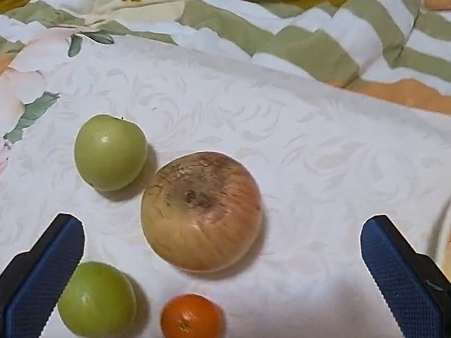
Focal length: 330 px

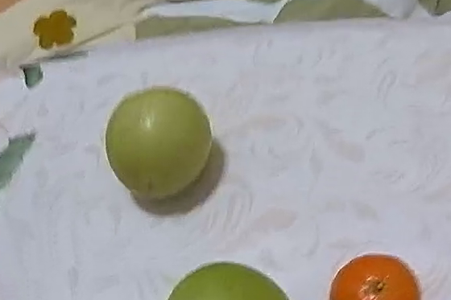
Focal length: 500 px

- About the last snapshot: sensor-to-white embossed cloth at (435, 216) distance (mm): 229
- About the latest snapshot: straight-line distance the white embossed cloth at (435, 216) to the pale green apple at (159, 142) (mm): 136
